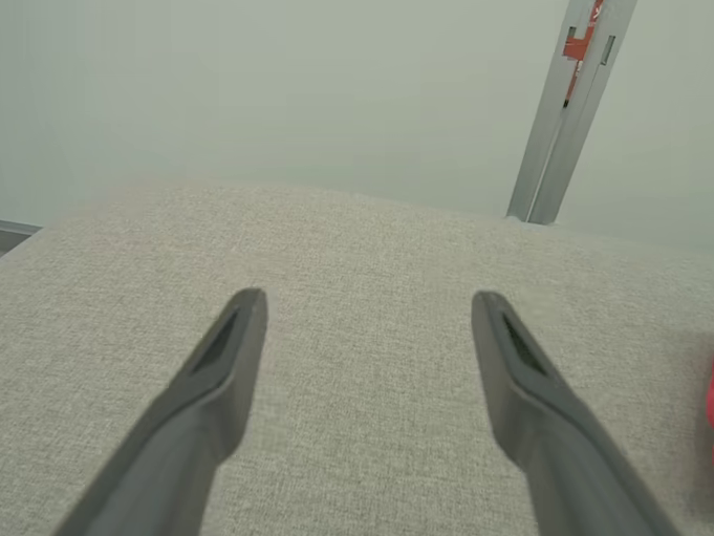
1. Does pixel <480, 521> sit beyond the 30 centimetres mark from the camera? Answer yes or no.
no
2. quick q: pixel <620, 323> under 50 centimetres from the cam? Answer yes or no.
yes
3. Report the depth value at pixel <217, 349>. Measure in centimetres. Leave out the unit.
9.0
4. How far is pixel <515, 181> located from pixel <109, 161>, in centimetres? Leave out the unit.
62.7
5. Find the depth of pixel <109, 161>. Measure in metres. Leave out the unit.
0.812
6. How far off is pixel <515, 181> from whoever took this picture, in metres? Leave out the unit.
0.748
